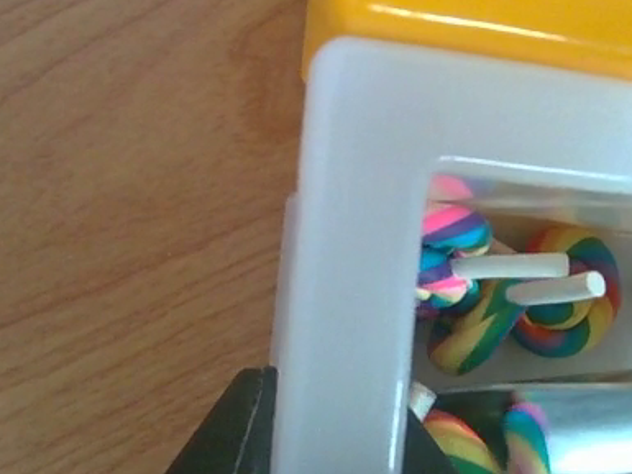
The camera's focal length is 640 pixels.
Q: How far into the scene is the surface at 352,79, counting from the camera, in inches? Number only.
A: 2.6
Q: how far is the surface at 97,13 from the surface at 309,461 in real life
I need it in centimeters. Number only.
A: 9.4
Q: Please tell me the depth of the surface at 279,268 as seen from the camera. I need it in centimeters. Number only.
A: 13.0
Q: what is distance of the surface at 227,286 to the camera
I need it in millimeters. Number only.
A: 128
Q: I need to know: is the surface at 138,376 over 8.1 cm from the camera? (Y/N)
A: Y.
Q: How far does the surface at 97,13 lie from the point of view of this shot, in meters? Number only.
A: 0.120
